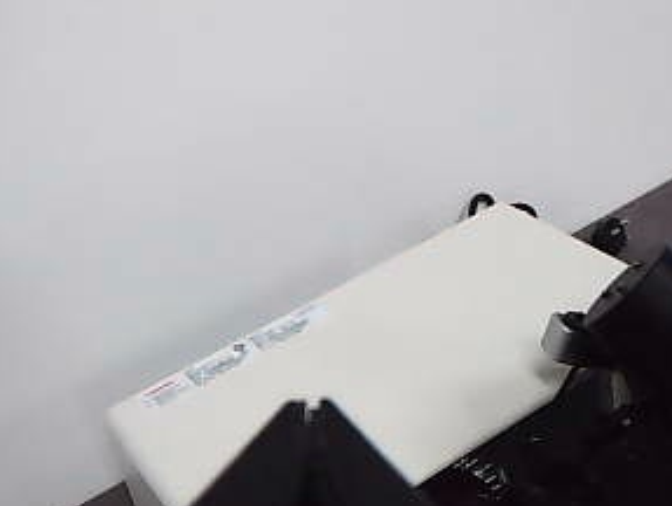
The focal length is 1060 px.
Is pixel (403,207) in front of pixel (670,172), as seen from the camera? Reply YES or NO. YES
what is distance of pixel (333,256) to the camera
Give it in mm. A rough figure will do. 1021
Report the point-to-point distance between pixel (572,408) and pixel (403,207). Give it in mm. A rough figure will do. 412
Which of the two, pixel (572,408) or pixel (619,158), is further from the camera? pixel (619,158)
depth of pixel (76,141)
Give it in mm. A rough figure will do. 835
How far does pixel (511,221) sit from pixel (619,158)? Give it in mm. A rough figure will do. 396
